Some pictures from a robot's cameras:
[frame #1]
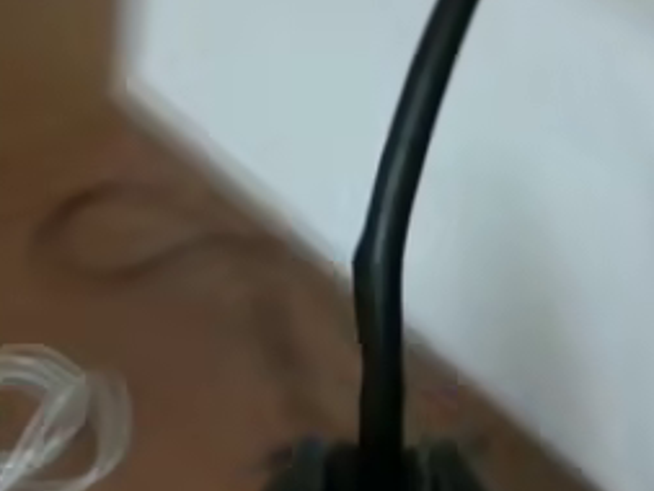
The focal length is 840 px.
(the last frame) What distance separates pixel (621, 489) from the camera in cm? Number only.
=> 64.1
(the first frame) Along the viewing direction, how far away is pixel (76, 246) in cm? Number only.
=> 70.8
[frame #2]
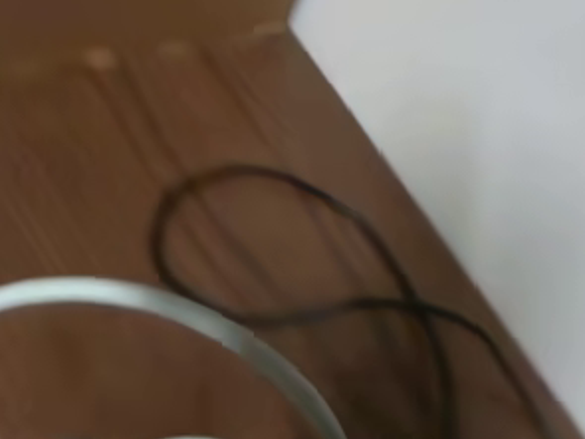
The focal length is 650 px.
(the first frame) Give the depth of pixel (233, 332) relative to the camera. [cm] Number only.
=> 68.6
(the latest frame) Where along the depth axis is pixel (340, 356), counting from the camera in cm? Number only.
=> 36.2
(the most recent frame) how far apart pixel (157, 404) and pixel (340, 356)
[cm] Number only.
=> 10.4
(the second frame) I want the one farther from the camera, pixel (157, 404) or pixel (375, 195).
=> pixel (375, 195)
